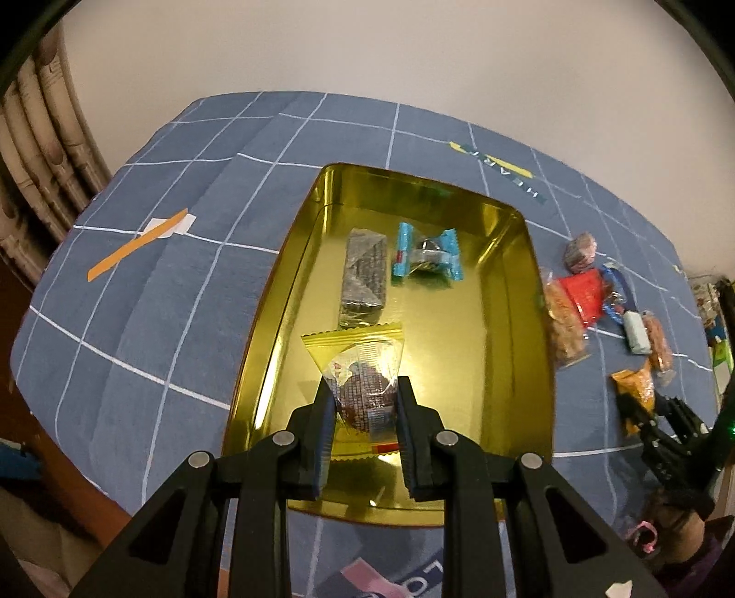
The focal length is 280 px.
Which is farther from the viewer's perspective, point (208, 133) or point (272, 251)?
point (208, 133)

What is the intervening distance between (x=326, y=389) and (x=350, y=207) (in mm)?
187

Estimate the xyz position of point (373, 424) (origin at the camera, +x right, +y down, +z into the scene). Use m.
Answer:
(0.003, 0.044, 0.107)

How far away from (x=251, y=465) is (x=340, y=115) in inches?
17.08

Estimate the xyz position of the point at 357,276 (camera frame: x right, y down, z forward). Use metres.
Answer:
(-0.005, -0.022, 0.173)

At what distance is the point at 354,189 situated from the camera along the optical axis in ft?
0.748

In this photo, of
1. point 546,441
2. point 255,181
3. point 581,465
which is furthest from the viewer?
point 255,181

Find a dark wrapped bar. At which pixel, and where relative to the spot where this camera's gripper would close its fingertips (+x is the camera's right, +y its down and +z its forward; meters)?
(364, 275), offset (-0.001, -0.058, 0.043)

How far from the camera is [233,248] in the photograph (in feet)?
0.708

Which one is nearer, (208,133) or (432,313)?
(432,313)

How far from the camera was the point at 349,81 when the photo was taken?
0.359 metres

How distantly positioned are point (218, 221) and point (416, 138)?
27.6 cm

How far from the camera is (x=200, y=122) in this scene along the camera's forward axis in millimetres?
321

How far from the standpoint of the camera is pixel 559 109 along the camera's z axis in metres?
0.303

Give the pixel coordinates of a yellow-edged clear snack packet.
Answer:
(362,368)

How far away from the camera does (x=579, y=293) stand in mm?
226

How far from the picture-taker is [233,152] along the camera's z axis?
0.928ft

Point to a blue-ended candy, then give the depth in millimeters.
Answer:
(427, 255), 205 millimeters

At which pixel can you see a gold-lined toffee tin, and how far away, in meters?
[514,368], 0.191 meters

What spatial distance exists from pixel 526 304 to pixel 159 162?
1.509 feet

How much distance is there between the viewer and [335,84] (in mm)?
365
